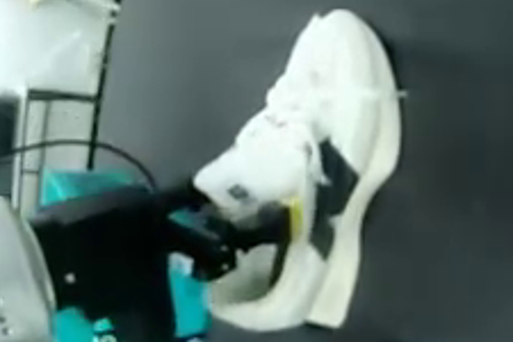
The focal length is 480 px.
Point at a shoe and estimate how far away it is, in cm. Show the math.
Position in the image: (320, 151)
Opposite edges: (243, 328), (349, 12)
Apparent size = √((349 − 243)² + (328 − 12)²) = 333 px
Actual size ≈ 28.3 cm
Depth = focal length × actual size / apparent size = 480 × 28.3 / 333 = 40.8 cm
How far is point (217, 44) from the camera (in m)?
0.64
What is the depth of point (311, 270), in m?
0.39
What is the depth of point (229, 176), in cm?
34.8
